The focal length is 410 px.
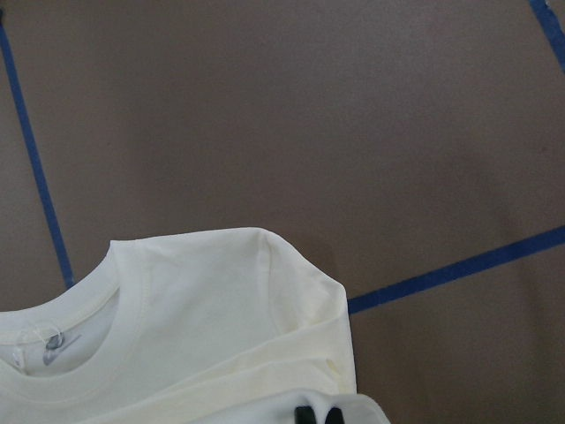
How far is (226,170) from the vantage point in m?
0.31

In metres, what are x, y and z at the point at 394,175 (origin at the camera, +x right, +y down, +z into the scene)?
(0.075, -0.024, 0.277)

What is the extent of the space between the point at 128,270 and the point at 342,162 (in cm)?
18.8

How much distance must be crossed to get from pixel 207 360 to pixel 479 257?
7.97 inches

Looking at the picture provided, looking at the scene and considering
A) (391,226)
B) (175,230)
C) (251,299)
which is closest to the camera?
(391,226)

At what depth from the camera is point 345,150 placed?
0.29 meters

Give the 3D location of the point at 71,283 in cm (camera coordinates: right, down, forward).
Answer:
(-17.7, 6.1, 34.2)

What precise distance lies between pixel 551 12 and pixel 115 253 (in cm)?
35.0

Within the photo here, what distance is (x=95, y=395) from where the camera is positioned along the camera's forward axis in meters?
0.32

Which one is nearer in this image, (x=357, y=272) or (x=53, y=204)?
(x=357, y=272)

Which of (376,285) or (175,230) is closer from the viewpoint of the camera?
(376,285)

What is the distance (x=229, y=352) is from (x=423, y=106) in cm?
21.9

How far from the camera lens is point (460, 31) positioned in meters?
0.27

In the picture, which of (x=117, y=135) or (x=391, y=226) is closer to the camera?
(x=391, y=226)

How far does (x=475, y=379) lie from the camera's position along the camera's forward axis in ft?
0.84

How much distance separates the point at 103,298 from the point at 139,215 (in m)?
0.07

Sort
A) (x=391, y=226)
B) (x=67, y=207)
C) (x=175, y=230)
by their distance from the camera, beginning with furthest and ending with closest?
(x=67, y=207) → (x=175, y=230) → (x=391, y=226)

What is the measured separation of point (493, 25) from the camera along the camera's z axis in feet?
0.87

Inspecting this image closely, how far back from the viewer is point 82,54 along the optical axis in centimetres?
35.2

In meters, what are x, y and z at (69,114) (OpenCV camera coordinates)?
(-0.185, -0.083, 0.352)

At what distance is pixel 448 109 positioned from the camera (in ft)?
0.89

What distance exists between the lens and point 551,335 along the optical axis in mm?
247

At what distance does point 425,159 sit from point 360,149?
0.04 meters
